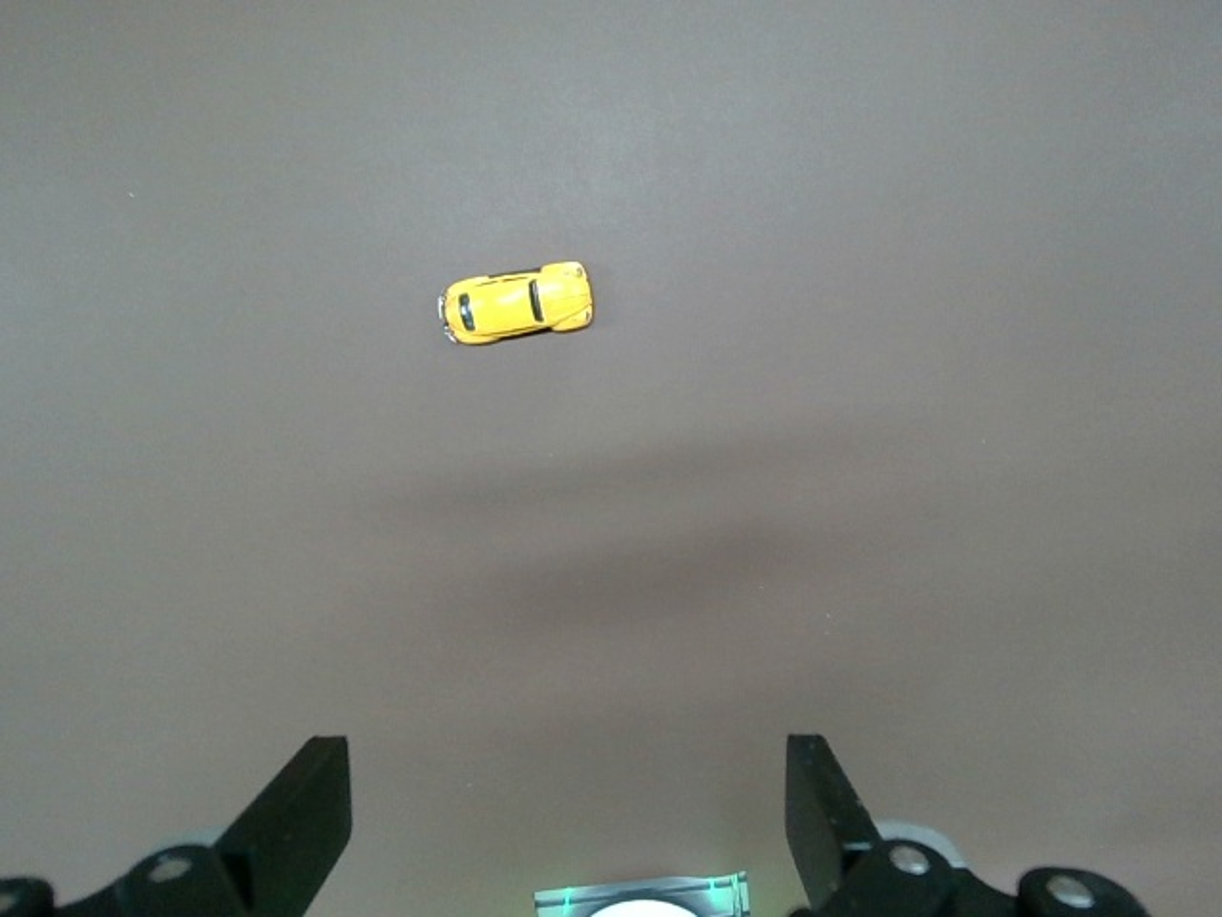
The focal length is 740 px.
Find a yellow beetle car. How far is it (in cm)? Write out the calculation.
Location: (482, 310)
Opposite edges: (440, 317), (591, 292)
Apparent size = sqrt((591 - 440)^2 + (317 - 292)^2) = 153 px
True size: about 10.9 cm
Depth = focal length * true size / apparent size = 740 * 10.9 / 153 = 52.7 cm
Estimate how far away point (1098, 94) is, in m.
0.51
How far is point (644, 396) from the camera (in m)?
0.56
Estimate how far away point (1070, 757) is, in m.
0.64
